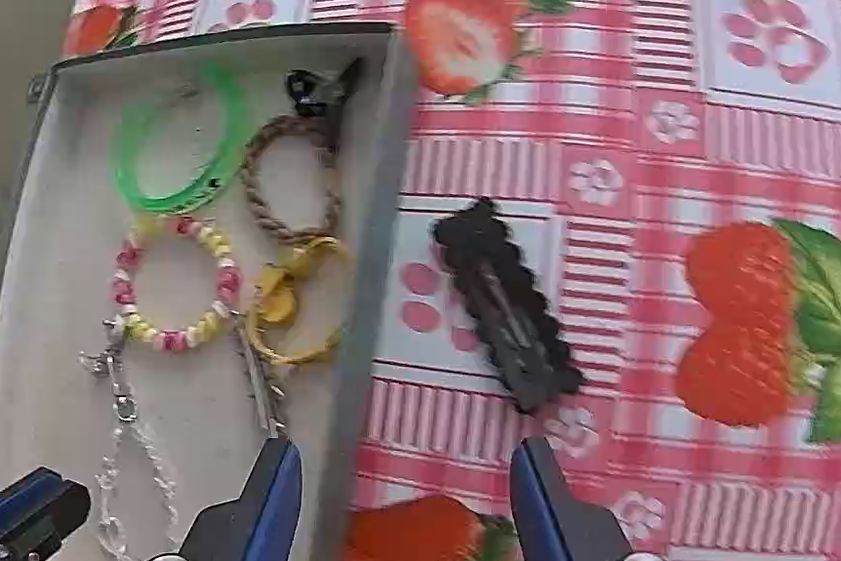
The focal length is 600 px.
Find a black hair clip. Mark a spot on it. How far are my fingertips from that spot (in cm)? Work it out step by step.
Where the fingertips would meet: pixel (407, 470), depth ~ 12.9 cm
Black hair clip: pixel (507, 312), depth ~ 21.8 cm
Forward = object depth - fingertip depth = 21.8 - 12.9 = 8.9 cm
Right of the fingertips ~ 3.7 cm
Down from the fingertips ~ -3.4 cm
Straight-line distance = sqrt(forward**2 + right**2 + down**2) = sqrt(8.9**2 + 3.7**2 + (-3.4)**2) = 10.2 cm
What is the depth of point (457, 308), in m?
0.23
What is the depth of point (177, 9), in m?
0.30
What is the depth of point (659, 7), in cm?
21.8
